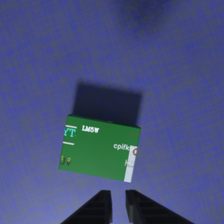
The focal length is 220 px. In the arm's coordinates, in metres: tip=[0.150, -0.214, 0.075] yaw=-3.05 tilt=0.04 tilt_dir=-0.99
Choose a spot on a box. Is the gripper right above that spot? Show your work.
Box: pixel (99, 147)
Going straight down, the gripper lands at: (112, 159)
Error right in the picture: about -0.013 m
Error up in the picture: about 0.012 m
Picture right, in the arm's axes = (cos(yaw), sin(yaw)) = (cos(-3.05), sin(-3.05)) = (-0.996, -0.091)
Picture up, in the arm's axes = (-sin(yaw), cos(yaw)) = (0.091, -0.996)
Move = error right * picture right + error up * picture up = -0.013 * (-0.996, -0.091) + 0.012 * (0.091, -0.996) = (0.014, -0.011) m
Goal = tip + move = (0.150, -0.214) + (0.014, -0.011) = (0.164, -0.225) m
Distance to move = sqrt(0.014^2 + (-0.011)^2) = 0.018 m
Lined up (within 0.02 m)? 0.018 < 0.02, so yes
